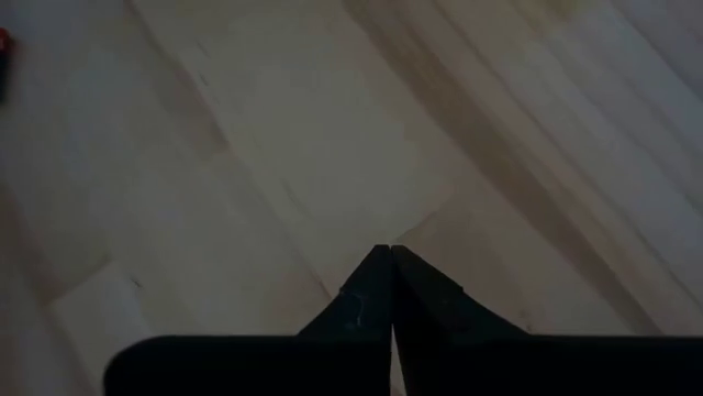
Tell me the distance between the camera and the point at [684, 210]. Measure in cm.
~20.6 centimeters

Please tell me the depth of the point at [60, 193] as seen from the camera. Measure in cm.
~21.3 centimeters

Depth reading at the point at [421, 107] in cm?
~22.0 centimeters

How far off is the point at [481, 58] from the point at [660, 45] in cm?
~11.5 centimeters

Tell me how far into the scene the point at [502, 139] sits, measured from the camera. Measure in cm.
~21.6 centimeters

